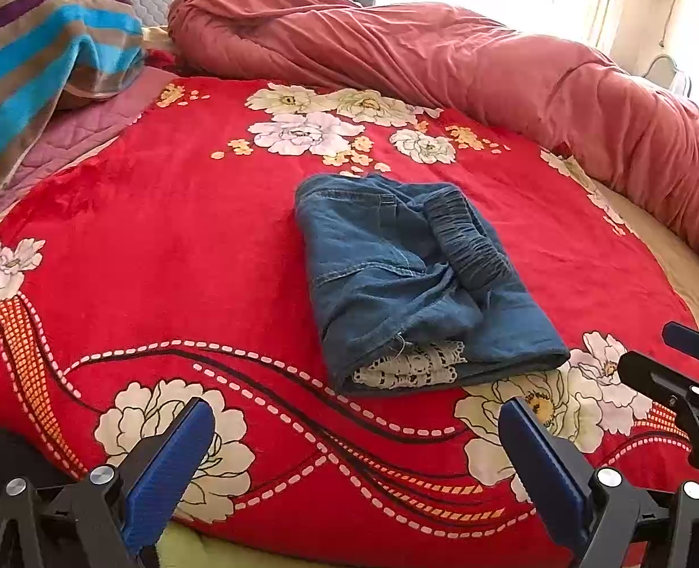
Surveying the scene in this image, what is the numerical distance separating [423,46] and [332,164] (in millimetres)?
437

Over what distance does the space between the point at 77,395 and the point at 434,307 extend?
9.05 inches

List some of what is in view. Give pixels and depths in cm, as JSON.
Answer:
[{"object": "blue denim pants", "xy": [411, 279], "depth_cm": 20.7}, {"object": "rolled pink quilt", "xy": [498, 67], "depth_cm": 57.4}, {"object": "red flowered blanket", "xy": [171, 261], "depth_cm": 26.0}]

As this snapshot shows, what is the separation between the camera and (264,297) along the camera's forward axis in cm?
24.5

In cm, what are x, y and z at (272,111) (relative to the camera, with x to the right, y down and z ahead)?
(-12.5, -28.2, 51.7)

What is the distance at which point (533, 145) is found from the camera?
0.605 metres

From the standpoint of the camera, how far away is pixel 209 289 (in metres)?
0.244

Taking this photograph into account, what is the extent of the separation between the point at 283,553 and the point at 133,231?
28.9 centimetres

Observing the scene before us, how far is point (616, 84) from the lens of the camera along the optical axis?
1.668ft

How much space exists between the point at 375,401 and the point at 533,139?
2.199ft

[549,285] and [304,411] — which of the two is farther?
[549,285]

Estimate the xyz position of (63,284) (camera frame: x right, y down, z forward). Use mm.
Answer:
(-237, -4, 221)

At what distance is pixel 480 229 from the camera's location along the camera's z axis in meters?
0.257

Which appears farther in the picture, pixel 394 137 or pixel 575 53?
pixel 575 53

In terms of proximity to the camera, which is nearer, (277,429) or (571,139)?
(277,429)

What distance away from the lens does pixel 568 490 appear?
0.060 metres

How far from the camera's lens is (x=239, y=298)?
0.242 metres

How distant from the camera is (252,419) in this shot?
7.17 inches
